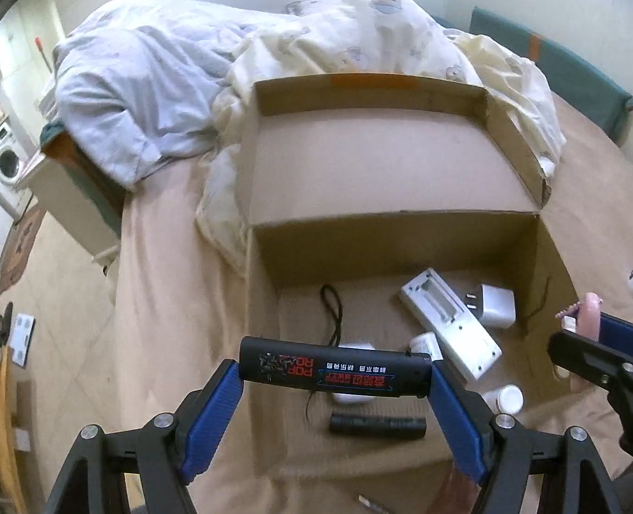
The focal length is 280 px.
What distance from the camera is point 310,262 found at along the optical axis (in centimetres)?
26.9

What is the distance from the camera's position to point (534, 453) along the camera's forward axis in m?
0.049

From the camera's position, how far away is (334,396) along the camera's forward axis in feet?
0.764

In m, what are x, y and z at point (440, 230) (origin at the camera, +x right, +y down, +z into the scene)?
(0.113, -0.026, 0.242)

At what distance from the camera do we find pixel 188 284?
0.318 metres

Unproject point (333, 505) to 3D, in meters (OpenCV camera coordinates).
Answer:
(0.011, 0.218, 0.180)

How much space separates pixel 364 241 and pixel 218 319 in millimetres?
175

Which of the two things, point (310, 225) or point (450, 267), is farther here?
point (450, 267)

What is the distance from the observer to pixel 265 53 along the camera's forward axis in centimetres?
35.6

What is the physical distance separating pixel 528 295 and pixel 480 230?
9.9cm

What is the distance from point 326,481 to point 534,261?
30.3 cm

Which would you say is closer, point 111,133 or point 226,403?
point 226,403

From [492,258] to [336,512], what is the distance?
0.316m

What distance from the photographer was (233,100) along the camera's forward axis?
0.351m

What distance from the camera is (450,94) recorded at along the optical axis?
11.46 inches

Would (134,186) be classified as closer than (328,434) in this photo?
No

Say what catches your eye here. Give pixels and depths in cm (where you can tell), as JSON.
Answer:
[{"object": "cardboard box", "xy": [383, 229], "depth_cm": 23.8}, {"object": "black cord", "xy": [332, 313]}, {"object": "white charger plug", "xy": [494, 305], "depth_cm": 25.2}, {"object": "rumpled duvet", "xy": [383, 32]}, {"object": "black cylinder", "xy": [377, 425], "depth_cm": 21.0}, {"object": "black oblong case", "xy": [334, 368], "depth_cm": 10.4}]

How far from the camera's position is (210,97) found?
0.460 metres
